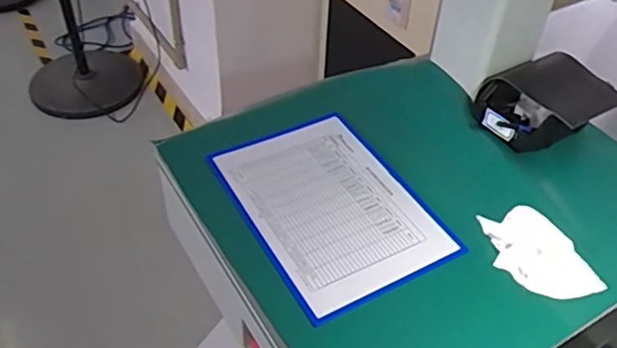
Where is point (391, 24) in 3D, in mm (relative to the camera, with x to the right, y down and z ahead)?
(193, -346, 1359)

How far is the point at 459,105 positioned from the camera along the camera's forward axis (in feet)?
2.92

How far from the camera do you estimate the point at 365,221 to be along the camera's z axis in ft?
2.46

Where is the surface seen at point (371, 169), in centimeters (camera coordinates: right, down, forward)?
(8.9, -0.6, 82.5)

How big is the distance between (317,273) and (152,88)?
1465 millimetres

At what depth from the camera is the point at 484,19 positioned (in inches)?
33.04

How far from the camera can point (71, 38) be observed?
6.951 feet

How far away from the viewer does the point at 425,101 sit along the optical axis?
0.91 m

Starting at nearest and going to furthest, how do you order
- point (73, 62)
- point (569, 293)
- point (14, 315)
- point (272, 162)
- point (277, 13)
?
point (569, 293) < point (272, 162) < point (14, 315) < point (277, 13) < point (73, 62)

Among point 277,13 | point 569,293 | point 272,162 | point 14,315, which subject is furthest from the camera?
point 277,13

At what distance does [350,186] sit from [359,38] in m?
0.94

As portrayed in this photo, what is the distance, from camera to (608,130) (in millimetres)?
1635

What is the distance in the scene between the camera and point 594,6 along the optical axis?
1.22 metres

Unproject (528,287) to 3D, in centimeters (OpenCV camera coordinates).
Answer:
(26.0, 13.4, 69.3)

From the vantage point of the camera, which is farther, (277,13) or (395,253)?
(277,13)

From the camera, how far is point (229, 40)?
5.142 feet

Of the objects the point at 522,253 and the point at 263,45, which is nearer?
the point at 522,253

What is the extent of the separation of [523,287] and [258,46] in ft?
3.56

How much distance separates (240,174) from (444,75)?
36.3cm

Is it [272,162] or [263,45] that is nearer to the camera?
[272,162]

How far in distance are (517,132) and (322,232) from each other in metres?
0.32

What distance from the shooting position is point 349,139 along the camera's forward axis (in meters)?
0.86

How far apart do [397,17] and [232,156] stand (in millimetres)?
678
